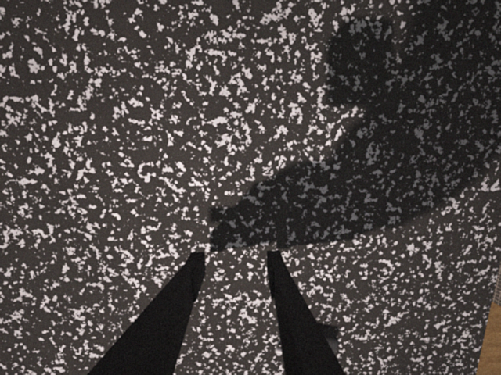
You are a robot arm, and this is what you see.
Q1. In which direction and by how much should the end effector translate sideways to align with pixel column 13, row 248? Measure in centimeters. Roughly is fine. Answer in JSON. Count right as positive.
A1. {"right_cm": -17}

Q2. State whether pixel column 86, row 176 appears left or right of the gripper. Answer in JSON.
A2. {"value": "left"}

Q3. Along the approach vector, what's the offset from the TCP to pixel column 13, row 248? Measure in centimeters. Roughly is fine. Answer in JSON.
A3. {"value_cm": 2}

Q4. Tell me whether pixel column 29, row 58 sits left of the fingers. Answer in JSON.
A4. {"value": true}

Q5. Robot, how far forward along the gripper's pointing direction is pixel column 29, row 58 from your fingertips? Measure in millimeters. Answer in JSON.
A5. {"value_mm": 22}

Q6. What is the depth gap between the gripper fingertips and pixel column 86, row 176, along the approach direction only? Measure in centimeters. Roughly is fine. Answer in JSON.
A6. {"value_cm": 2}

